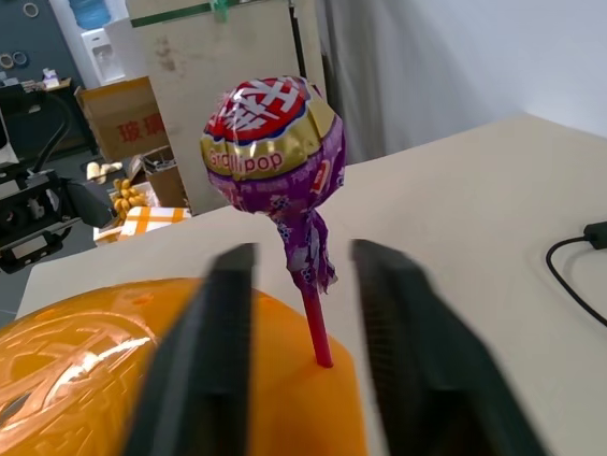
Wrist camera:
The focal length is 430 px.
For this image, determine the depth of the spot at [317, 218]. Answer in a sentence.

From the viewpoint of this photo, the spot at [317, 218] is 104 millimetres away.

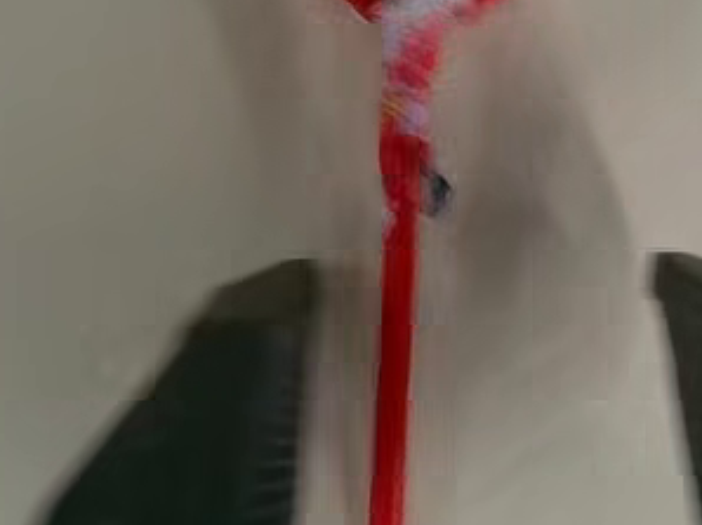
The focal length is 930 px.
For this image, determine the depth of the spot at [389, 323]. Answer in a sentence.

From the viewpoint of this photo, the spot at [389, 323] is 103 millimetres away.

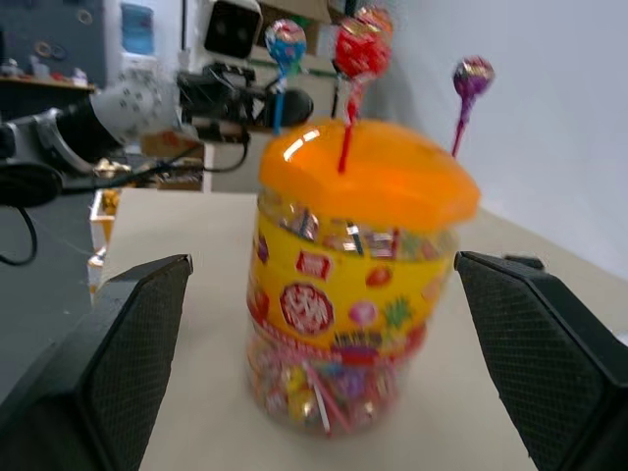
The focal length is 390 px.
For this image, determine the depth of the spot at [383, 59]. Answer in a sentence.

From the viewpoint of this photo, the spot at [383, 59] is 188 millimetres away.

